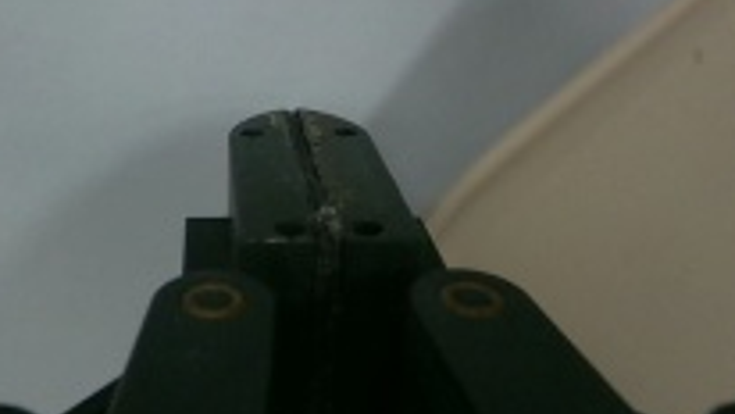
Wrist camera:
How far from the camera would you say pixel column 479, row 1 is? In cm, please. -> 12.6
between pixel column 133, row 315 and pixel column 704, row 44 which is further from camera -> pixel column 704, row 44
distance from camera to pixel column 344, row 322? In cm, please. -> 7.2
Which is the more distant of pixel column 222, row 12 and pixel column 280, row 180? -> pixel column 222, row 12
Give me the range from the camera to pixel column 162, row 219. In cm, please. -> 11.0
